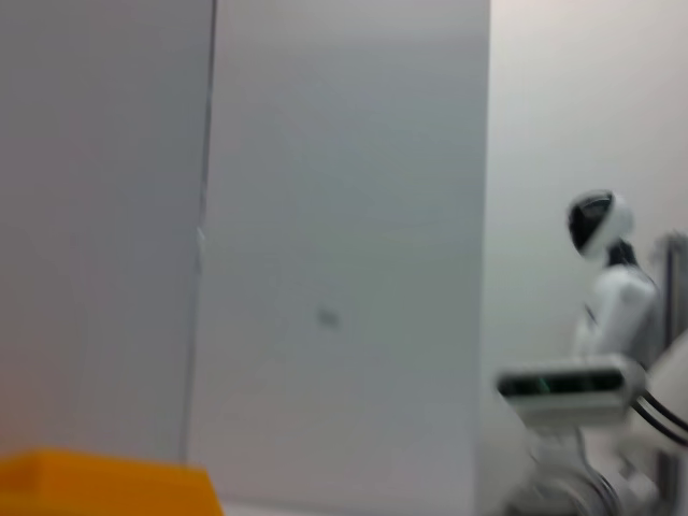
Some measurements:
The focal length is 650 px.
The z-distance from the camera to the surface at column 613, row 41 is 255.9cm.
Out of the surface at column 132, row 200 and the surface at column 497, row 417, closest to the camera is the surface at column 132, row 200.
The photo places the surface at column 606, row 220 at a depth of 217.9cm.
